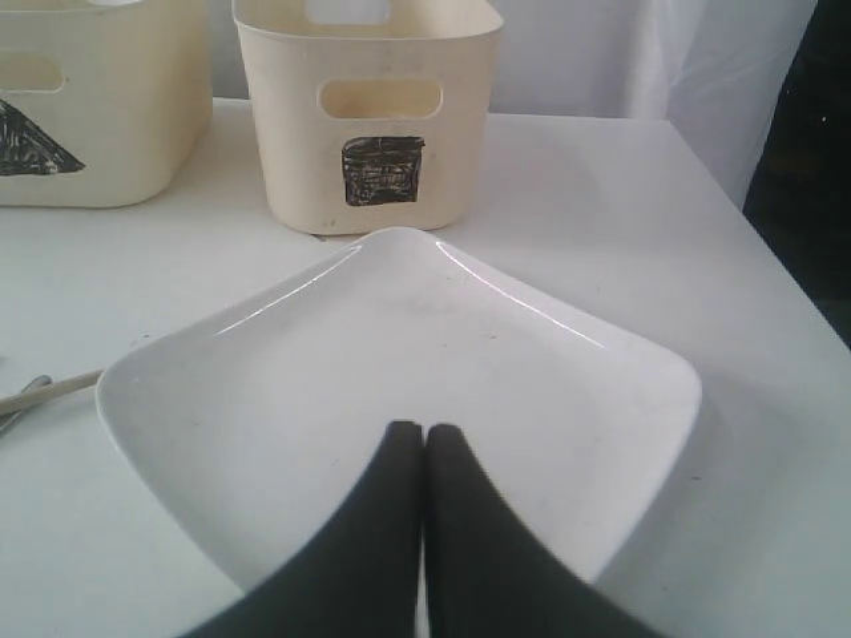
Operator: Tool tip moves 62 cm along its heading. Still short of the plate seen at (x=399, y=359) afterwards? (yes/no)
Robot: No.
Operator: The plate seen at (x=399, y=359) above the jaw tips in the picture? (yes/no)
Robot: Yes.
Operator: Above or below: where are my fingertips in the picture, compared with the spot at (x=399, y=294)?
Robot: In the picture, the fingertips are below the spot at (x=399, y=294).
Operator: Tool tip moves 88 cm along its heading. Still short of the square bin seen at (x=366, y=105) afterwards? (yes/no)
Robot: No.
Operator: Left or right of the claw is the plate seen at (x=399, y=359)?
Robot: I'd say left.
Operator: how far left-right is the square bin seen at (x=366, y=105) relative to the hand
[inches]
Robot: Roughly 1.6 in to the left for the square bin seen at (x=366, y=105).
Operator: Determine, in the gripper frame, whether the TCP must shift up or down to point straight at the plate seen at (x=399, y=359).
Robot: In gripper coordinates, the vertical direction toward the plate seen at (x=399, y=359) is down.
